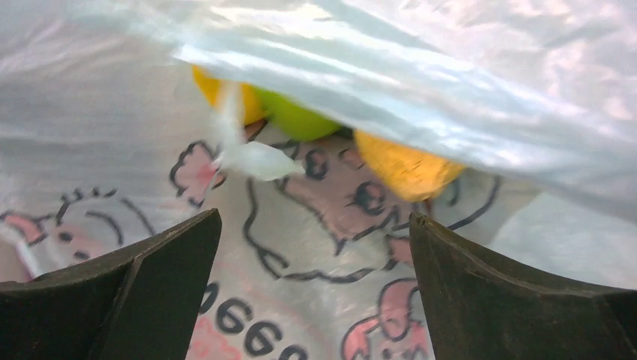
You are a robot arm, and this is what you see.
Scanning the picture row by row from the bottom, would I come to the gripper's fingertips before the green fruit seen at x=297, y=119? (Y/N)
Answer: Y.
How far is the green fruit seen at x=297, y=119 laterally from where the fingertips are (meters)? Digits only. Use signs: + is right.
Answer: -0.012
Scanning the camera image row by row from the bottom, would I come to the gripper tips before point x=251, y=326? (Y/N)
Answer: N.
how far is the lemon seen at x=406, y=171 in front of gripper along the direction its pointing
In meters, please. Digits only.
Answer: 0.027
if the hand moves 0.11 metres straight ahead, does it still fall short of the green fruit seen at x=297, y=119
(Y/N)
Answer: N.
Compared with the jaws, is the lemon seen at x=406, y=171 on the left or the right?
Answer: right
